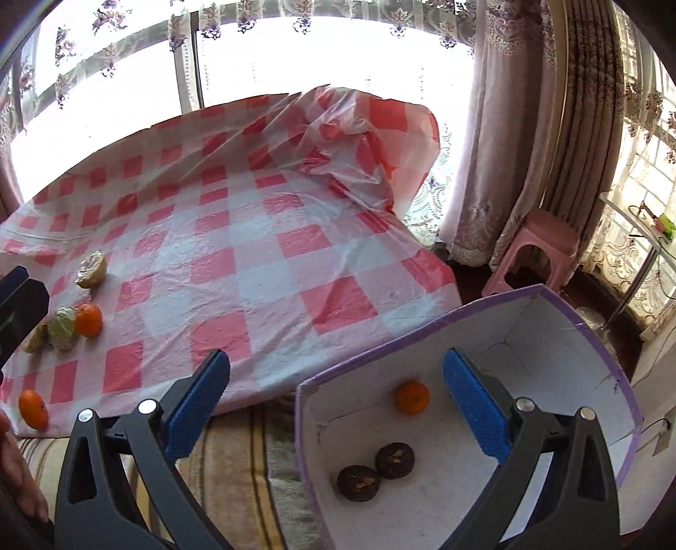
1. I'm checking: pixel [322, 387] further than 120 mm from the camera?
Yes
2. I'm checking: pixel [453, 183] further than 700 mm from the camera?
Yes
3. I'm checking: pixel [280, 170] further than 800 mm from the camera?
No
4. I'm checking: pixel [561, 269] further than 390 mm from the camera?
Yes
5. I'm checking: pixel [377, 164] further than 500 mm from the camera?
No
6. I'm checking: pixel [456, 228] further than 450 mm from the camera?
Yes
